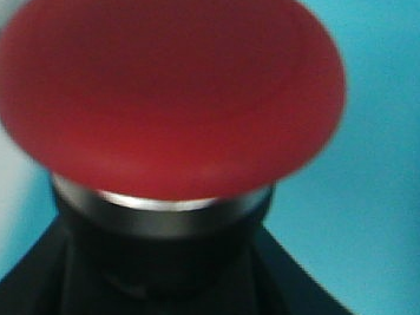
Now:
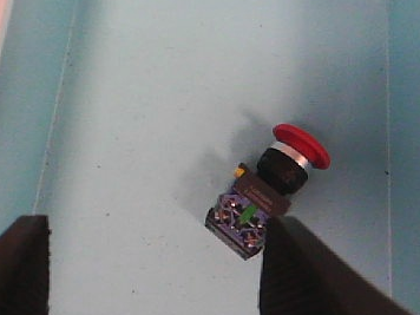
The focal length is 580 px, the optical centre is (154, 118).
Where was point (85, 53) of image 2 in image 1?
hidden
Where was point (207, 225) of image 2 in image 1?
out of view
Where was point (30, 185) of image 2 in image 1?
hidden
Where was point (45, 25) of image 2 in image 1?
hidden
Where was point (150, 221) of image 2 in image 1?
hidden
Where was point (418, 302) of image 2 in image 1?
out of view
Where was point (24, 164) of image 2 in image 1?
hidden
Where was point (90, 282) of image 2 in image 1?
out of view
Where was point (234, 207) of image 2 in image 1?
out of view
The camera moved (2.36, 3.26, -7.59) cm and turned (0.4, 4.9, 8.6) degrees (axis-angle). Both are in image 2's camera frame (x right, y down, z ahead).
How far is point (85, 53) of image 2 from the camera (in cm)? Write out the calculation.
In image 1: hidden, so can't triangulate
Depth by eye ~ 39.9 cm
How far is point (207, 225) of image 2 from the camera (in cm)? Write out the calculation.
In image 1: out of view, so can't triangulate
Depth by eye ~ 34.2 cm
